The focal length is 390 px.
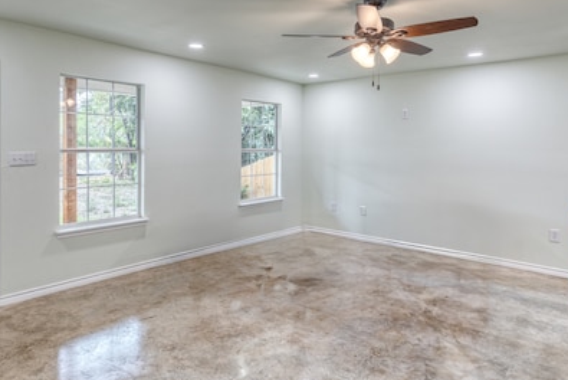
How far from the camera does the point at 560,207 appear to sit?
14.7ft

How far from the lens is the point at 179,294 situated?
12.2 ft

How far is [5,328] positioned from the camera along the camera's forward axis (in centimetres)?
296

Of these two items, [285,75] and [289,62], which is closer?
[289,62]

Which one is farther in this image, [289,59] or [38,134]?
[289,59]

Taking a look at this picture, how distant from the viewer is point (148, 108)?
4261mm

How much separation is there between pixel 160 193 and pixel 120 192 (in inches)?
17.6

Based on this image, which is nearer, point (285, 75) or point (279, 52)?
point (279, 52)

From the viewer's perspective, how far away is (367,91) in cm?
569

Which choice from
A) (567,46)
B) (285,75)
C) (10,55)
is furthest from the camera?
(285,75)

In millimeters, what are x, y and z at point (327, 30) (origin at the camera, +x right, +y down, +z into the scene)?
(382, -1436, 3445)

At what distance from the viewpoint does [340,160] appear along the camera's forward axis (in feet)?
19.9

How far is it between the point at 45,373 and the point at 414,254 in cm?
424

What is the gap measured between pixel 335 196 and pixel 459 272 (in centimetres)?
217

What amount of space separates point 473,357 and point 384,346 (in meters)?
0.56

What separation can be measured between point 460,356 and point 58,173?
11.9 ft

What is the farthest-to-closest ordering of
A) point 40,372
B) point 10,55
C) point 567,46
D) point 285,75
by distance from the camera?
point 285,75 → point 567,46 → point 10,55 → point 40,372

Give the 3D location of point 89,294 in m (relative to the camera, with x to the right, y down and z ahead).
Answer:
(-1.81, 0.95, 3.67)

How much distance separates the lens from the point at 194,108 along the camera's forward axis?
187 inches

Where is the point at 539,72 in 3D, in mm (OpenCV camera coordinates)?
(2847, -1327, 4446)

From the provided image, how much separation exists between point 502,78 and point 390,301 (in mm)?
2994

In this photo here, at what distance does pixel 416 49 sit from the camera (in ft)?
9.16

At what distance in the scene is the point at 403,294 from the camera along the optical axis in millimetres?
3850
